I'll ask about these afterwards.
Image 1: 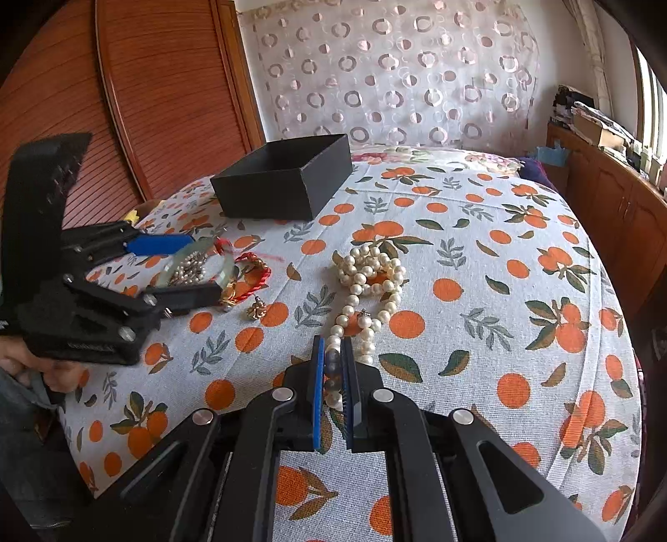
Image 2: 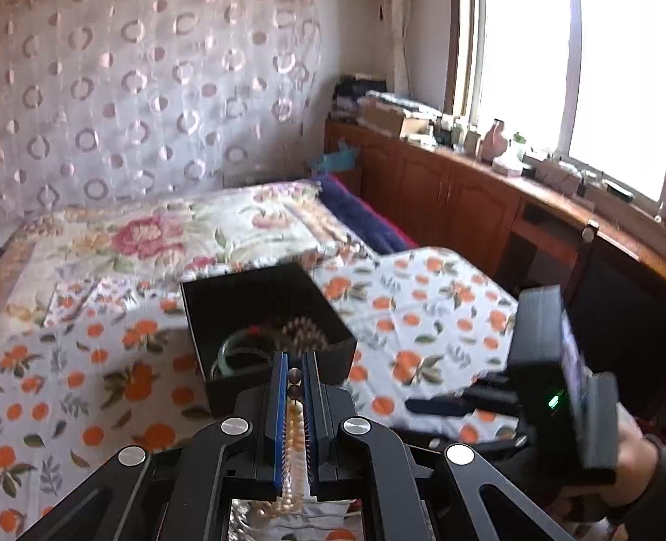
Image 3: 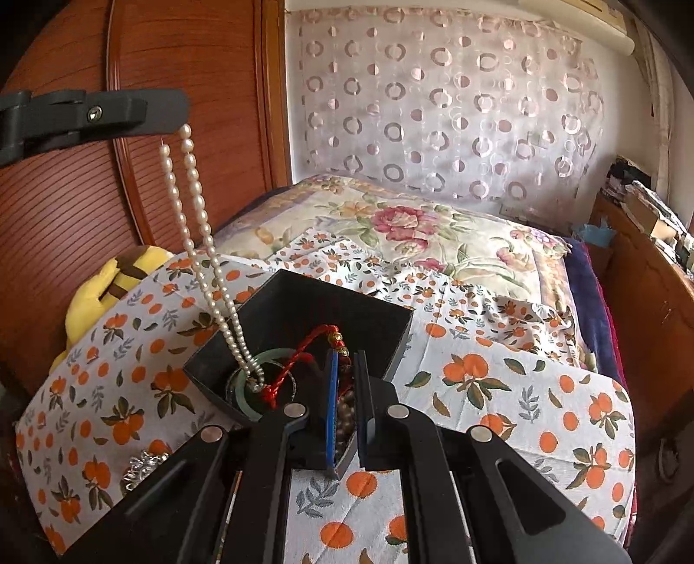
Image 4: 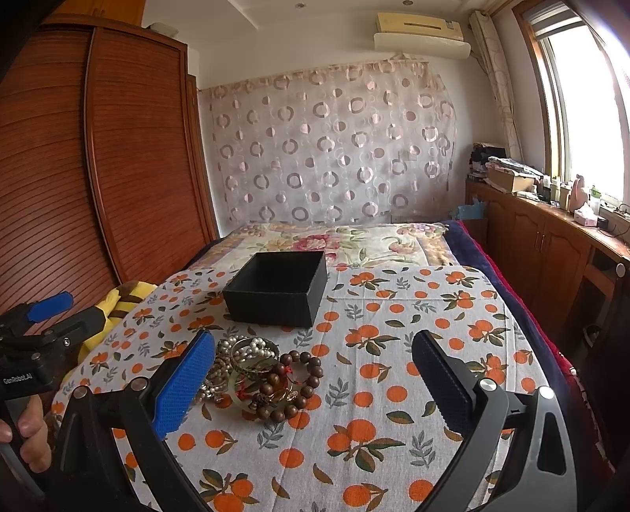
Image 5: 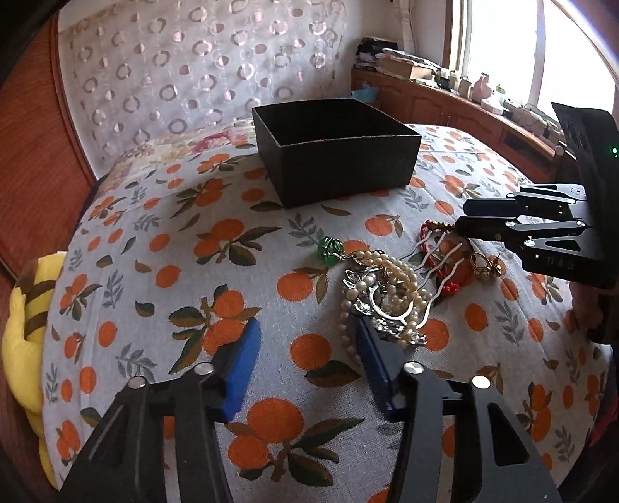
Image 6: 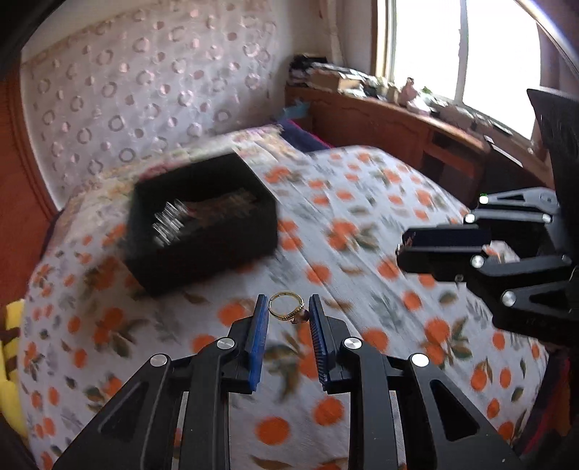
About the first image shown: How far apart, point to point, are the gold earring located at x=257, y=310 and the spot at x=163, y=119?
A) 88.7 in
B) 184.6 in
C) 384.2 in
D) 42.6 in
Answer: D
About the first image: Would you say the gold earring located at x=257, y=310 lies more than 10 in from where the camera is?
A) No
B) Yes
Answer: A
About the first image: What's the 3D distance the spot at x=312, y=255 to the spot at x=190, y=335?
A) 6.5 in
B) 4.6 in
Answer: B
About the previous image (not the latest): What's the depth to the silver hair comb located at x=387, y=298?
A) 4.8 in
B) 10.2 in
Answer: A
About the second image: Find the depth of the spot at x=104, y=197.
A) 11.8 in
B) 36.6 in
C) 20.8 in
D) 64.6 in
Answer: D
